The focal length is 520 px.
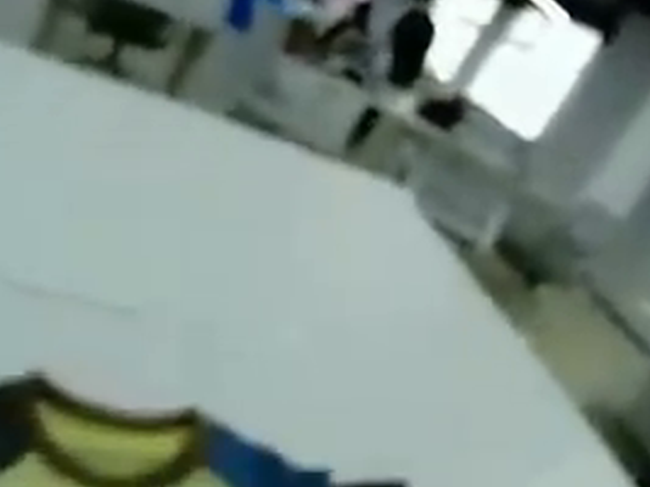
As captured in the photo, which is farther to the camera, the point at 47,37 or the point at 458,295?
the point at 47,37

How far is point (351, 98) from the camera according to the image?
239.2 cm

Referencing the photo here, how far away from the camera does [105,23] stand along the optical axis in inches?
106.51

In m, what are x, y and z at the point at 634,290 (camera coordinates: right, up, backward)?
(2.816, -0.403, -4.129)

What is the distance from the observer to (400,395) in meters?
0.509

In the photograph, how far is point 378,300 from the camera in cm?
66.7

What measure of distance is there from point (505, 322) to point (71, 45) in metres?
2.971

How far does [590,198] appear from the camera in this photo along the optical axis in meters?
3.706

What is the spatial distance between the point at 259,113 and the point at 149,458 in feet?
6.719

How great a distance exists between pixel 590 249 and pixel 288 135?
7.771 feet

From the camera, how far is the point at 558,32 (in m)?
4.809

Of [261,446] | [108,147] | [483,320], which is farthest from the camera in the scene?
[483,320]

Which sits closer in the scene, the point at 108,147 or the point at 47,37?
the point at 108,147

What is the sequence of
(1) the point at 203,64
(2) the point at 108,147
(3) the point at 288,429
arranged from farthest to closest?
1. (1) the point at 203,64
2. (2) the point at 108,147
3. (3) the point at 288,429

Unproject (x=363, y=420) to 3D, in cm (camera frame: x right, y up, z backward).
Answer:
(3.3, -15.9, -44.9)

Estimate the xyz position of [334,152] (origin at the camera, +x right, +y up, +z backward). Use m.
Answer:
(0.042, 0.446, -2.507)

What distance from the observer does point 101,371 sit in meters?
0.349

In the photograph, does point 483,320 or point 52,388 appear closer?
point 52,388

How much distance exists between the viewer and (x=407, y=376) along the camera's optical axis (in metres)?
0.546

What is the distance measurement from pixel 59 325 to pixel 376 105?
2279mm

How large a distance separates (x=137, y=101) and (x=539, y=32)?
17.492 feet

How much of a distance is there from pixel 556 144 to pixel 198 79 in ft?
10.169

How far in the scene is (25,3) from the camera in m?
1.695
